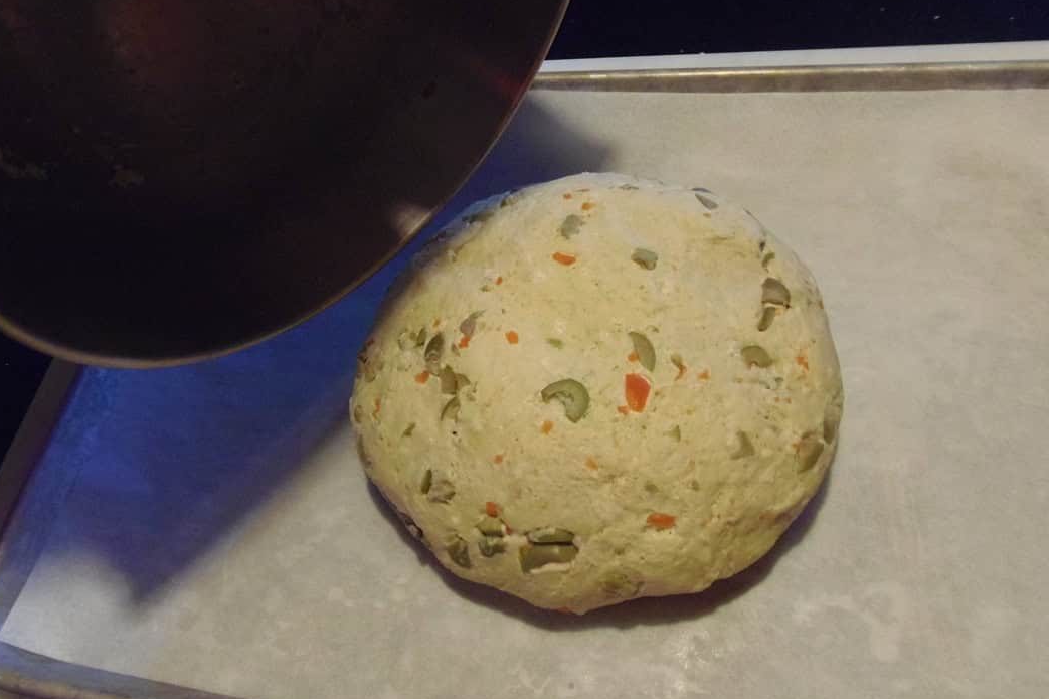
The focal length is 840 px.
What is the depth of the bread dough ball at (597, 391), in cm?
33.2
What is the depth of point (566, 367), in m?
0.297
